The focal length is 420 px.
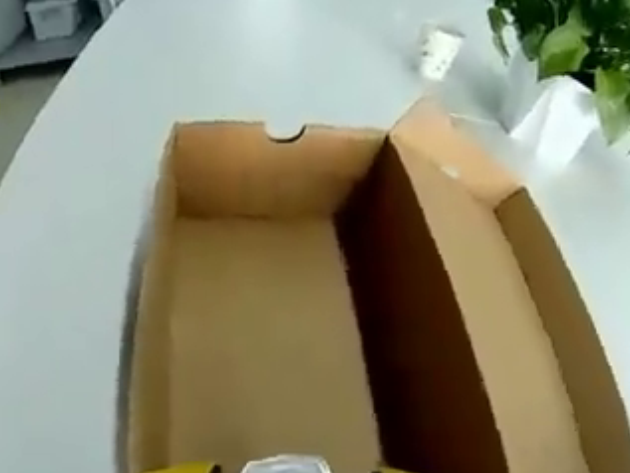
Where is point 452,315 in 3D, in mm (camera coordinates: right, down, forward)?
(71, 40, 206)

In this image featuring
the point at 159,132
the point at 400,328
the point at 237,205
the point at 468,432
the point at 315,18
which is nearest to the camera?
the point at 468,432

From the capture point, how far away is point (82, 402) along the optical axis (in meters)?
0.214

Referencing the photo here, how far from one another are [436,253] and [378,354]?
0.085 meters

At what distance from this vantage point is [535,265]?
0.327 metres

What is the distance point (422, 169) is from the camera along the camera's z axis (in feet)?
0.955

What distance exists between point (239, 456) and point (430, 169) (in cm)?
23.6

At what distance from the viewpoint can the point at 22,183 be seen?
1.068 ft

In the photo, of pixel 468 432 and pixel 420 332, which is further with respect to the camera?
pixel 420 332

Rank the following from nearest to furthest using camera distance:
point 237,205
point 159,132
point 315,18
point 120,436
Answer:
point 120,436, point 237,205, point 159,132, point 315,18

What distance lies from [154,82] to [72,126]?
0.402ft

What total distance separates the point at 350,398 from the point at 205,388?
9.0cm

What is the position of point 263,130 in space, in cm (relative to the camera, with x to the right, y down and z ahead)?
(-3.5, -7.3, 28.1)

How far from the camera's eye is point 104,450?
0.650ft

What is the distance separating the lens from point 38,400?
0.680 ft

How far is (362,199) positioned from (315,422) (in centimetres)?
17.5

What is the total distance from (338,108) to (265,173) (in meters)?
0.218

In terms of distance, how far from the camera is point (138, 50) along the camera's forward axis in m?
0.533

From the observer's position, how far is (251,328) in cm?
26.9

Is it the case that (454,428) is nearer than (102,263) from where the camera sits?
Yes

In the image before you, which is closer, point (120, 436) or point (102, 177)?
point (120, 436)

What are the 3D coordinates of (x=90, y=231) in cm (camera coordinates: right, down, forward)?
(-17.9, -0.7, 30.3)

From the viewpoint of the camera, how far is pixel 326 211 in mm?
347
